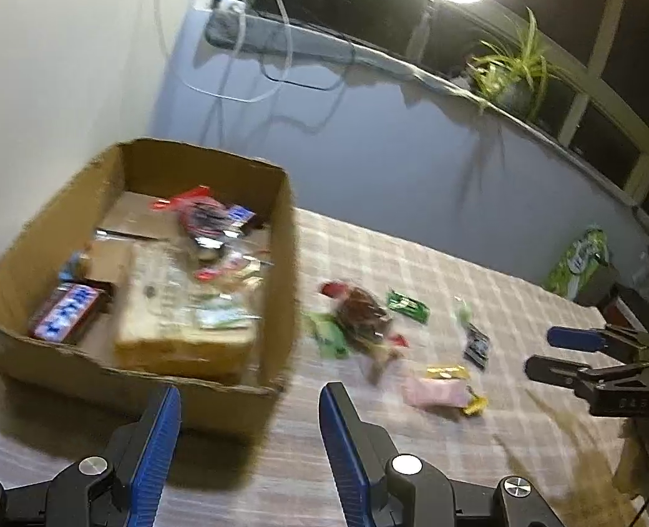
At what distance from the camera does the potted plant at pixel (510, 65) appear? 75.5 cm.
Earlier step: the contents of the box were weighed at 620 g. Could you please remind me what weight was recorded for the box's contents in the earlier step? The recorded weight was 620 g.
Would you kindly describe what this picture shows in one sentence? Robot grippers with blue pads are near a checked tabletop holding an open cardboard box of packaged food, with small wrapped items scattered beside it and a plant on the windowsill behind.
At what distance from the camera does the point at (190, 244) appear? 23.9 cm.
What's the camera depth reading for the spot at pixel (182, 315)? 20.6 cm.
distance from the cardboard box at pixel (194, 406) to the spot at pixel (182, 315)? 6.4 cm.
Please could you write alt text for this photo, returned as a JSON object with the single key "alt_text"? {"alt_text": "Black and blue robot grippers at a table with an open cardboard box of packaged snacks and loose wrapped items"}
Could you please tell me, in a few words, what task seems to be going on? Moving wrapped snacks between table and box
